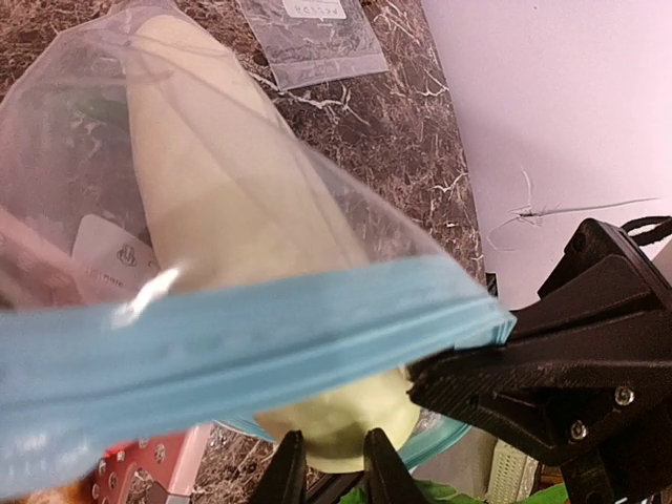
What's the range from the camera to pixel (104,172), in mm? 160 millimeters
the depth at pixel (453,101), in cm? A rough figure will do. 70 centimeters
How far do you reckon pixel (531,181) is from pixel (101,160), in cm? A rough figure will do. 74 centimeters
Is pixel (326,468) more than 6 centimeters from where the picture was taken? yes
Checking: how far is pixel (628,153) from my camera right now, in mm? 509 millimeters
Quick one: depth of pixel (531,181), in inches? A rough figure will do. 26 inches
